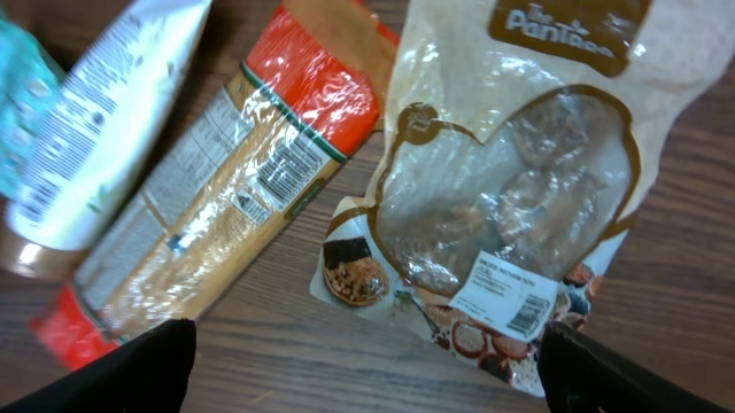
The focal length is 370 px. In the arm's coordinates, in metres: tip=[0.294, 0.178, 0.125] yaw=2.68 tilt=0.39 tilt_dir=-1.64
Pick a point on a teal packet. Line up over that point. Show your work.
Teal packet: at (31, 73)
Where the gripper would land: (396, 254)
Gap right in the image ≈ -0.235 m
Gap up in the image ≈ 0.108 m
Image right, in the arm's axes = (cos(yaw), sin(yaw)) = (cos(2.68), sin(2.68)) = (-0.895, 0.445)
Image up, in the arm's axes = (-sin(yaw), cos(yaw)) = (-0.445, -0.895)
Move = gap right * image right + gap up * image up = -0.235 * (-0.895, 0.445) + 0.108 * (-0.445, -0.895) = (0.162, -0.201) m
Goal = tip + move = (0.294, 0.178) + (0.162, -0.201) = (0.456, -0.023) m
Length of the move = sqrt(0.162^2 + (-0.201)^2) = 0.258 m
Lined up to begin with (within 0.02 m)? 0.258 >= 0.02, so no
